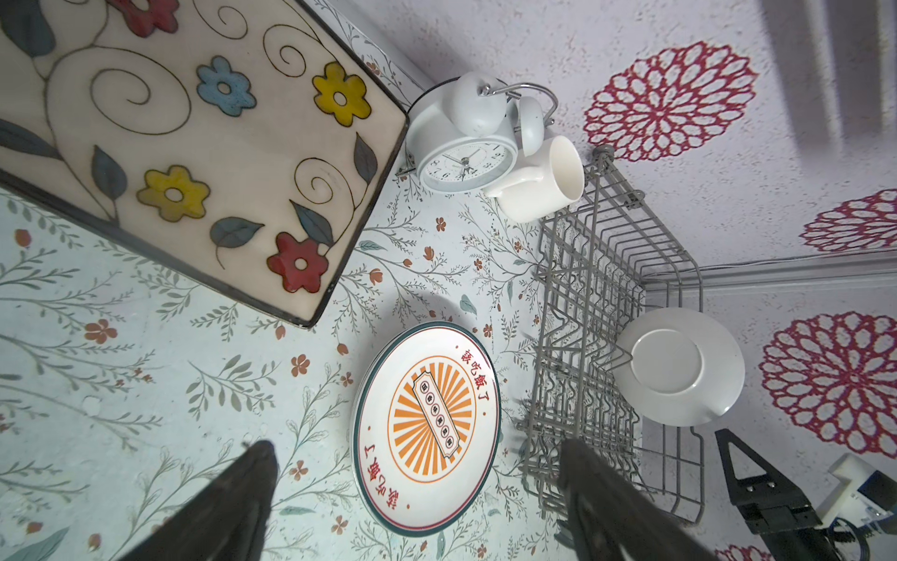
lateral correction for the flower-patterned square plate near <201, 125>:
Left
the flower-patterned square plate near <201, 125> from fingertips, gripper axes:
Left: 14.4 cm; up: 7.9 cm; forward: 15.7 cm
